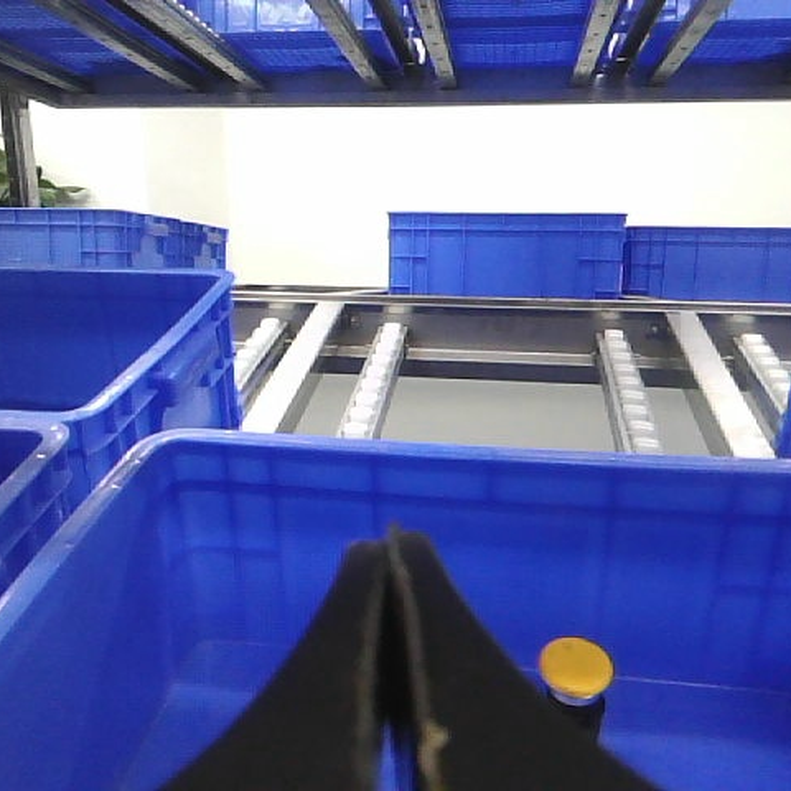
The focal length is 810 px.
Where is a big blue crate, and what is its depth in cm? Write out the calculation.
Position in the image: (440, 254)
Edge pixels: (391, 254), (621, 256)
Size in the image = √((621 - 391)² + (256 - 254)²) = 230 px
Physical size ≈ 42.3 cm
Distance = focal length × physical size / size in the image = 810 × 42.3 / 230 = 149.0 cm
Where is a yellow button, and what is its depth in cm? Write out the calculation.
Position in the image: (577, 668)
Edge pixels: (567, 694), (585, 640)
Size in the image = √((585 - 567)² + (694 - 640)²) = 57 px
Physical size ≈ 3.2 cm
Distance = focal length × physical size / size in the image = 810 × 3.2 / 57 = 45.5 cm
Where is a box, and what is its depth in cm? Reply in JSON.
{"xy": [116, 355], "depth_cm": 86.9}
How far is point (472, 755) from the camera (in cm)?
6.5
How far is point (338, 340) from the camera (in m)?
1.170
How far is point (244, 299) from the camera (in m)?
1.199
